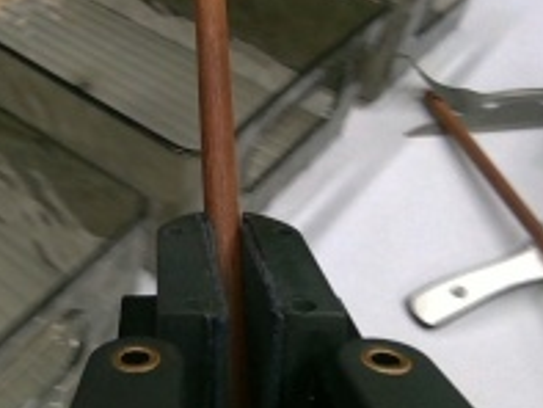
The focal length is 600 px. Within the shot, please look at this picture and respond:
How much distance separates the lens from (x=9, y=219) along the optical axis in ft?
0.770

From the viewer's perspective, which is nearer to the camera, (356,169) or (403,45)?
(356,169)

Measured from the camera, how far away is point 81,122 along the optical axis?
0.216m

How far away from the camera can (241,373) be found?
0.090m

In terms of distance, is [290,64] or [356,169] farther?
[290,64]

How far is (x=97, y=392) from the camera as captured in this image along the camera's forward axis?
0.062m

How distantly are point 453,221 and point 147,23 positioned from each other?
0.221 m

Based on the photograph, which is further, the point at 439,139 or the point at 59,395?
the point at 439,139

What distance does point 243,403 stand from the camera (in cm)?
8.8

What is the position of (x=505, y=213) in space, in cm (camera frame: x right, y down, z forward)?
(11.6, 0.5, 32.5)

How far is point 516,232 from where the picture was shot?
317 millimetres

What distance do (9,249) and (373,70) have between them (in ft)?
0.719

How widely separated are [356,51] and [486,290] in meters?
0.118

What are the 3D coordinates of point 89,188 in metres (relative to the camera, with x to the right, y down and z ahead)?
(-0.060, -0.005, 0.191)

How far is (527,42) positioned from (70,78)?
1.036 feet

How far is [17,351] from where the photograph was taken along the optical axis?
0.145 m

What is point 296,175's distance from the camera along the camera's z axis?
305 mm

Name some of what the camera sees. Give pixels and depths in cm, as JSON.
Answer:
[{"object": "chopstick", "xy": [213, 103], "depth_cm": 12.0}]
